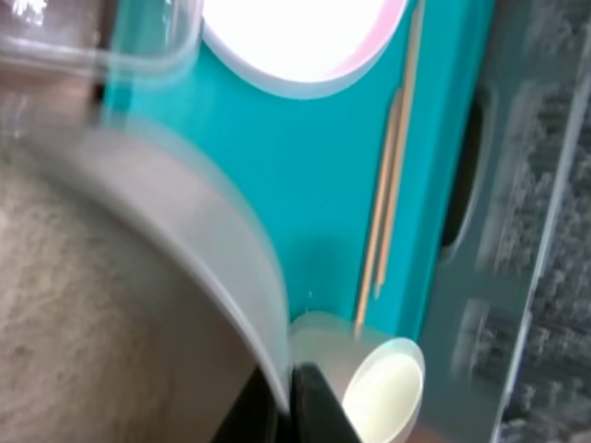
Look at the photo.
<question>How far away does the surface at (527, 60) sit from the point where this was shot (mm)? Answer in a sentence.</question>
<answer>The depth is 391 mm.</answer>
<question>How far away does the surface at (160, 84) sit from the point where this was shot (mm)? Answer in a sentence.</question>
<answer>The depth is 257 mm.</answer>
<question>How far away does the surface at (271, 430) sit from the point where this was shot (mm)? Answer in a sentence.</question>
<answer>The depth is 66 mm.</answer>
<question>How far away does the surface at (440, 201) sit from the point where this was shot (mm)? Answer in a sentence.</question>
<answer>The depth is 416 mm.</answer>
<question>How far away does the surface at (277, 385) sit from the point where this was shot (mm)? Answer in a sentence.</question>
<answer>The depth is 75 mm.</answer>
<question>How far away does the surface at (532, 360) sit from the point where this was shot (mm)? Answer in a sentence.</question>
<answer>The depth is 538 mm.</answer>
